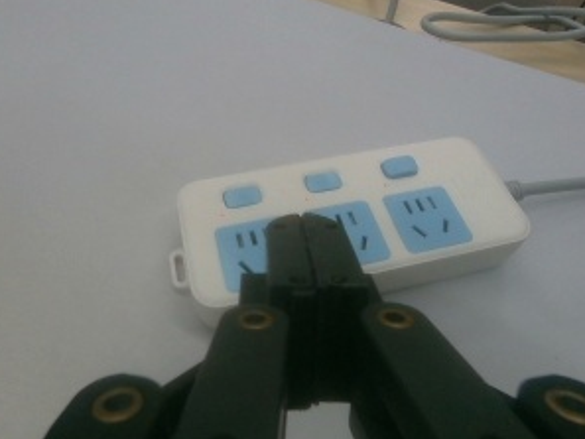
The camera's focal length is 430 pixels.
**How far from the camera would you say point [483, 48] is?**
36.5 cm.

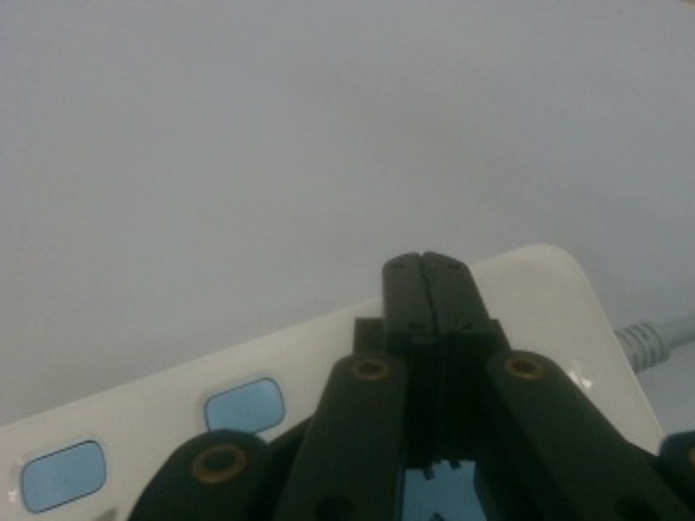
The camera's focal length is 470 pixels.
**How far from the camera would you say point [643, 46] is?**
18.0 cm.

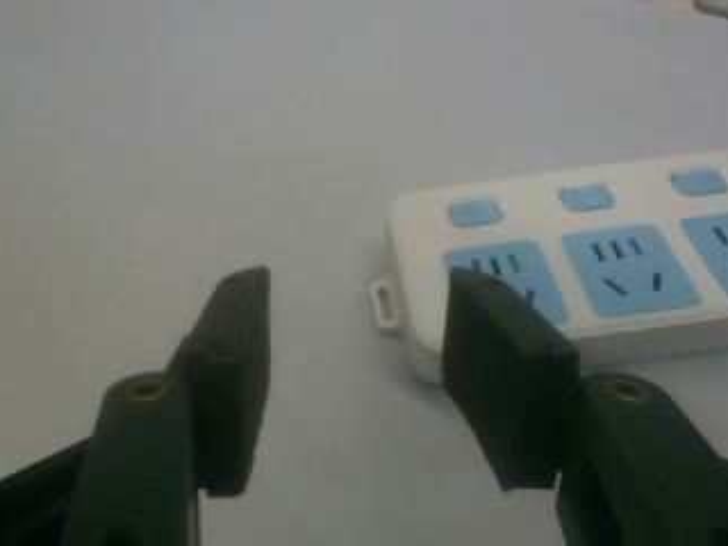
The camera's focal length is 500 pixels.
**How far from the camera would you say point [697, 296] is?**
16.7 cm.

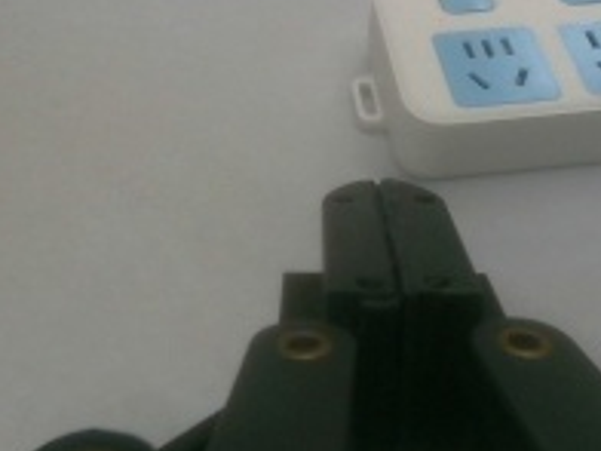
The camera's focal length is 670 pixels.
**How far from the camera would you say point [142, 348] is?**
18.8 cm.

